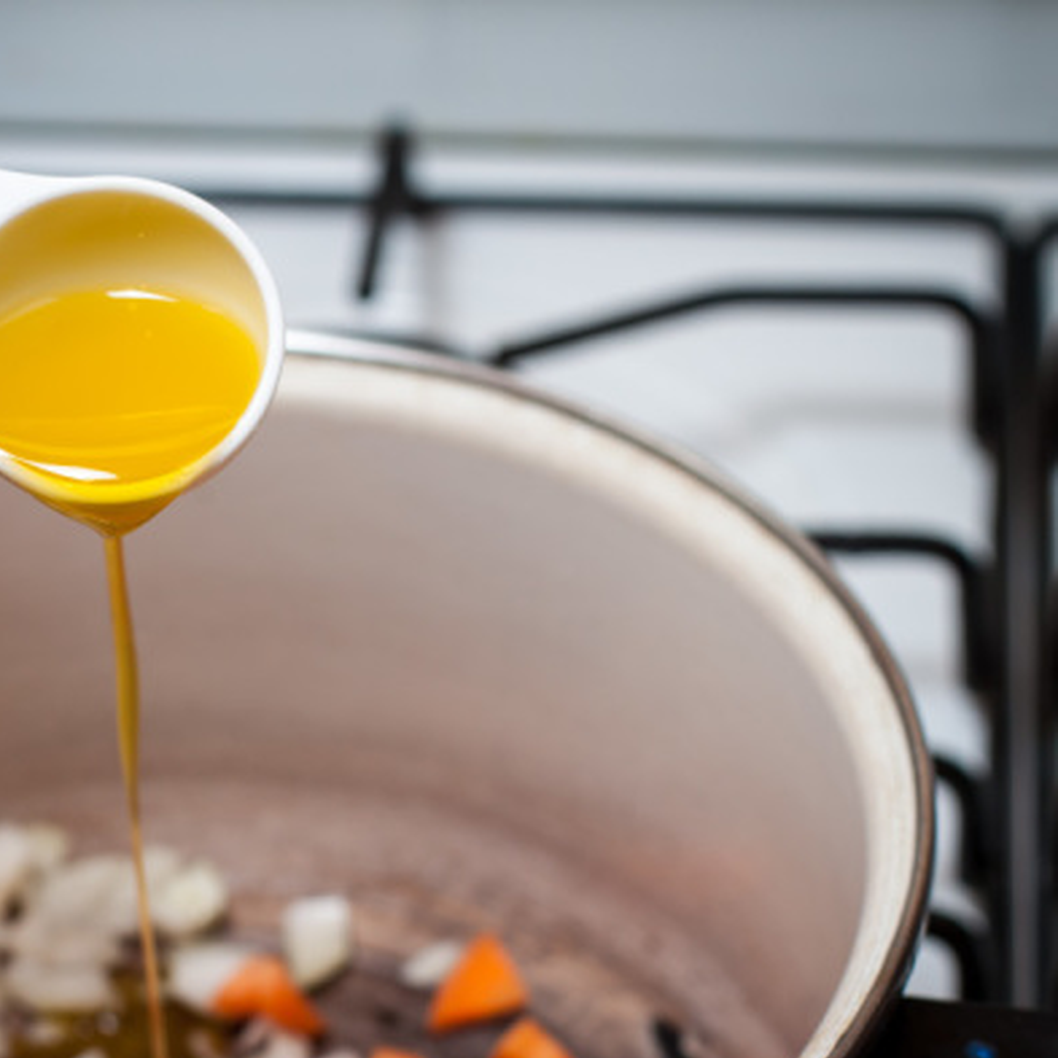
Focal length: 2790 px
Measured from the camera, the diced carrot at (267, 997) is 0.40 meters away.
